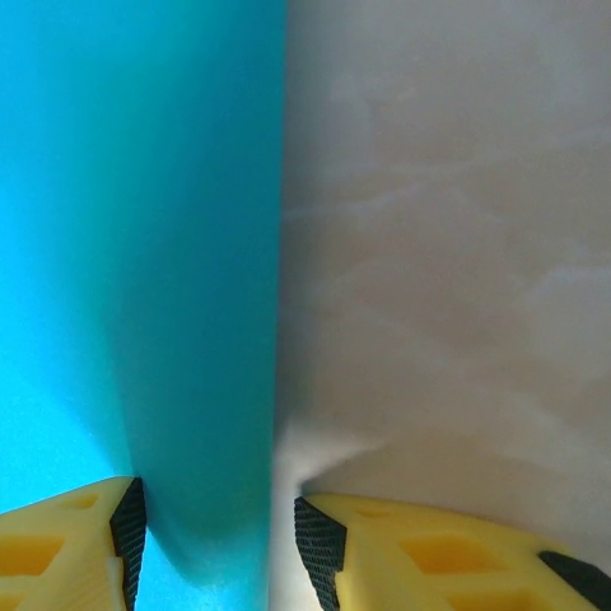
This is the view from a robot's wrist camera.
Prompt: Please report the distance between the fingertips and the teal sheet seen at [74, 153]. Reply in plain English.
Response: About 2.6 inches from the teal sheet.

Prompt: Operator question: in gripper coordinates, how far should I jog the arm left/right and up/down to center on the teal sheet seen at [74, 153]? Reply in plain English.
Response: It's 0.9 inches to the left and 2.4 inches up in the gripper's frame.

